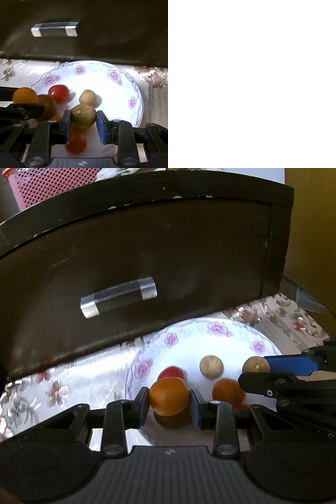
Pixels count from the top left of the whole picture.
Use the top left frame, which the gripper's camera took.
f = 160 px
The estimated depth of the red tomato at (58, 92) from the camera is 0.240 metres.
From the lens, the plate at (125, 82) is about 0.231 metres away.
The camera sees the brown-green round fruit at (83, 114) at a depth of 0.131 metres.
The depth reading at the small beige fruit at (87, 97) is 0.224 metres.
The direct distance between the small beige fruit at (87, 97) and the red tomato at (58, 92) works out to 0.046 metres.
